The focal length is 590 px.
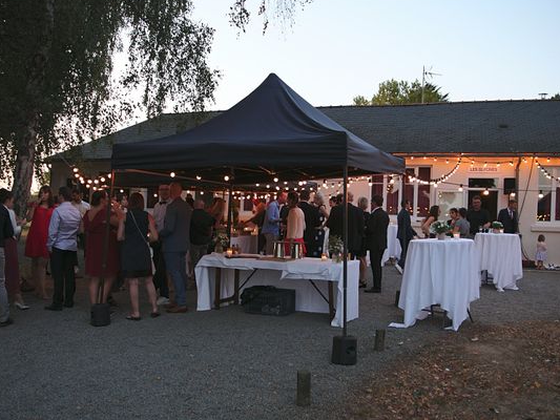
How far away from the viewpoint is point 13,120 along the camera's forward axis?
10.5 metres

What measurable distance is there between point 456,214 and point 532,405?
890 cm

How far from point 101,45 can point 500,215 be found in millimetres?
10855

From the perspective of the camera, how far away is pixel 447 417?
15.6 ft

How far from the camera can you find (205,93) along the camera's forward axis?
49.1 feet

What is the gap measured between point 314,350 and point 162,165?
3023 millimetres

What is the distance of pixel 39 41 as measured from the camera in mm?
10769

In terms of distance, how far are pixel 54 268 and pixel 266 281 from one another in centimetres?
323

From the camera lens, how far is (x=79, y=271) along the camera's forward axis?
13.7m

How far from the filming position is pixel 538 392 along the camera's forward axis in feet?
17.9

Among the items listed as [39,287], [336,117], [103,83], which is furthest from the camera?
[336,117]

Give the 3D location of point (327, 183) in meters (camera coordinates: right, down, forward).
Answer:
(1.72, -0.97, 21.58)

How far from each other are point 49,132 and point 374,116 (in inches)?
582

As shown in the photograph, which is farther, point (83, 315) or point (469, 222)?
point (469, 222)

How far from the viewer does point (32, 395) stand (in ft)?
16.0

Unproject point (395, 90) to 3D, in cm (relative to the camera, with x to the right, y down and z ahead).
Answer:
(1376, -1421, 7102)

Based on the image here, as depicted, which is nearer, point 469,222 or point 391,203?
point 469,222

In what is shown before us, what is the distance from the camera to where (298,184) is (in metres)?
16.7

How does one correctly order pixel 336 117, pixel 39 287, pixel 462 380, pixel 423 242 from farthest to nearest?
pixel 336 117
pixel 39 287
pixel 423 242
pixel 462 380

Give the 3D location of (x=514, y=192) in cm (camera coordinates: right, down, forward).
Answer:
(737, -54, 1881)

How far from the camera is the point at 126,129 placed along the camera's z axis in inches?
1074

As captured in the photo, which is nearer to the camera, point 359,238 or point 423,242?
point 423,242

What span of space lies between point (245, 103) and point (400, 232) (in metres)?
6.21
